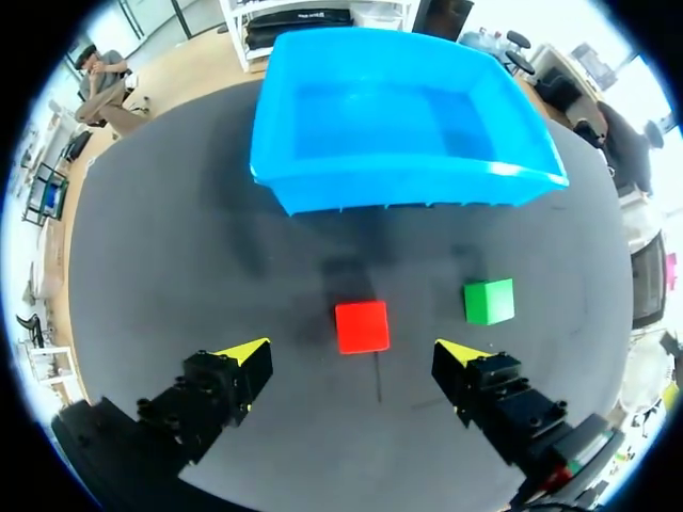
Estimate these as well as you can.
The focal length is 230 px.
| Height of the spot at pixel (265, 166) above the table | 7.1 centimetres. |
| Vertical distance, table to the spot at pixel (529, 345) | 0.0 centimetres. |
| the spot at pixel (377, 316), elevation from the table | 2.9 centimetres. |
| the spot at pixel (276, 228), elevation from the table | 0.0 centimetres. |
